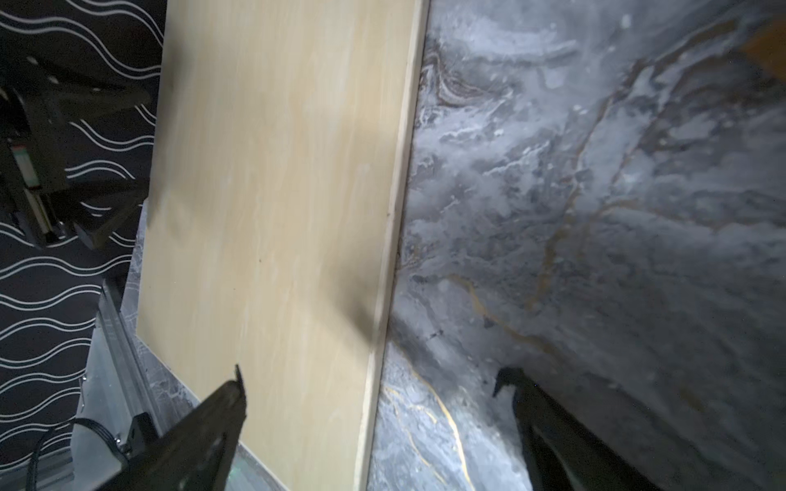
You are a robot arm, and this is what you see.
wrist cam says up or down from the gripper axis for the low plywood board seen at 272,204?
up
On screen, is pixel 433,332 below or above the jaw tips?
above
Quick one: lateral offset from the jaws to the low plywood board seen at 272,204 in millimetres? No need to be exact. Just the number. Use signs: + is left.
69
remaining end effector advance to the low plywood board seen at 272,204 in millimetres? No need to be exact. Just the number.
101
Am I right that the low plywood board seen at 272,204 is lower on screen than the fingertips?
no
